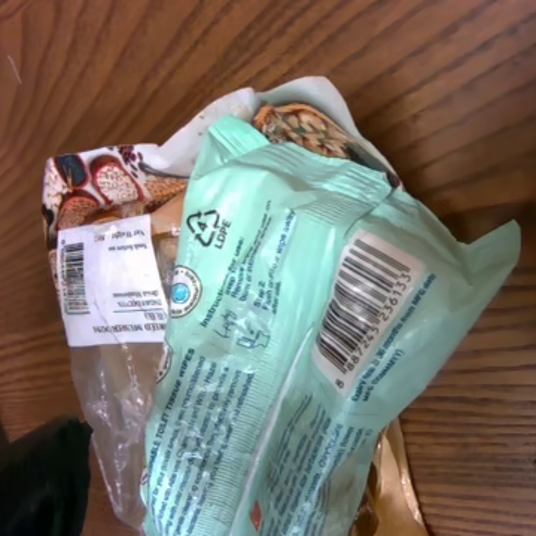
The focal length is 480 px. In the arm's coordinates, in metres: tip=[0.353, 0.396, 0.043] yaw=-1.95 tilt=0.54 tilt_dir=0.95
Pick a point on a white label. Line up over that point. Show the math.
White label: pixel (109, 283)
Spot straight below the gripper: (326, 441)
Error right in the picture ≈ -0.089 m
Error up in the picture ≈ 0.011 m
Picture right, in the arm's axes = (cos(yaw), sin(yaw)) = (cos(-1.95), sin(-1.95)) = (-0.370, -0.929)
Picture up, in the arm's axes = (-sin(yaw), cos(yaw)) = (0.929, -0.370)
Move = error right × picture right + error up × picture up = -0.089 × (-0.370, -0.929) + 0.011 × (0.929, -0.370) = (0.043, 0.079) m
Goal = tip + move = (0.353, 0.396) + (0.043, 0.079) = (0.396, 0.475) m
Length of the move = √(0.043² + 0.079²) = 0.090 m
Lined up before the move (within 0.02 m)? 0.090 ≥ 0.02, so no
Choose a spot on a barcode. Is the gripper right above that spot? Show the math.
Barcode: pixel (367, 298)
Spot straight below the gripper: (326, 441)
Error right in the picture ≈ 0.003 m
Error up in the picture ≈ 0.027 m
Picture right, in the arm's axes = (cos(yaw), sin(yaw)) = (cos(-1.95), sin(-1.95)) = (-0.370, -0.929)
Picture up, in the arm's axes = (-sin(yaw), cos(yaw)) = (0.929, -0.370)
Move = error right × picture right + error up × picture up = 0.003 × (-0.370, -0.929) + 0.027 × (0.929, -0.370) = (0.024, -0.013) m
Goal = tip + move = (0.353, 0.396) + (0.024, -0.013) = (0.377, 0.383) m
Length of the move = √(0.024² + (-0.013)²) = 0.027 m
Lined up (within 0.02 m)? 0.027 ≥ 0.02, so no
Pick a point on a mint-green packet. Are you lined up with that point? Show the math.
Mint-green packet: pixel (286, 328)
Spot straight below the gripper: (326, 441)
Error right in the picture ≈ -0.019 m
Error up in the picture ≈ 0.015 m
Picture right, in the arm's axes = (cos(yaw), sin(yaw)) = (cos(-1.95), sin(-1.95)) = (-0.370, -0.929)
Picture up, in the arm's axes = (-sin(yaw), cos(yaw)) = (0.929, -0.370)
Move = error right × picture right + error up × picture up = -0.019 × (-0.370, -0.929) + 0.015 × (0.929, -0.370) = (0.021, 0.012) m
Goal = tip + move = (0.353, 0.396) + (0.021, 0.012) = (0.374, 0.408) m
Length of the move = √(0.021² + 0.012²) = 0.024 m
Lined up (within 0.02 m)? 0.024 ≥ 0.02, so no
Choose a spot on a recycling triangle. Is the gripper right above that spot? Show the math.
Recycling triangle: pixel (207, 225)
Spot straight below the gripper: (326, 441)
Error right in the picture ≈ -0.043 m
Error up in the picture ≈ 0.036 m
Picture right, in the arm's axes = (cos(yaw), sin(yaw)) = (cos(-1.95), sin(-1.95)) = (-0.370, -0.929)
Picture up, in the arm's axes = (-sin(yaw), cos(yaw)) = (0.929, -0.370)
Move = error right × picture right + error up × picture up = -0.043 × (-0.370, -0.929) + 0.036 × (0.929, -0.370) = (0.049, 0.027) m
Goal = tip + move = (0.353, 0.396) + (0.049, 0.027) = (0.402, 0.423) m
Length of the move = √(0.049² + 0.027²) = 0.056 m
Lined up (within 0.02 m)? 0.056 ≥ 0.02, so no
